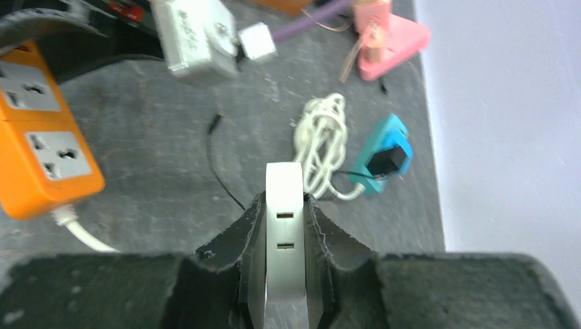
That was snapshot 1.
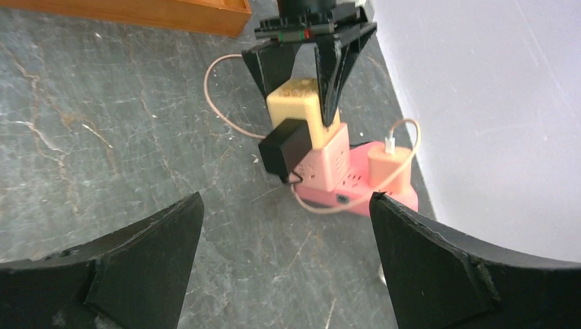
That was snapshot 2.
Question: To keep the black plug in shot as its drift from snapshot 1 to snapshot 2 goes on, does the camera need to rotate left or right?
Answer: Left.

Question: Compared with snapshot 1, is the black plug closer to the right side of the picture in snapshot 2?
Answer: No.

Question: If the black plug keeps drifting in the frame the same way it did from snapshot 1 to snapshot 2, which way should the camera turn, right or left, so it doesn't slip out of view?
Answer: Left.

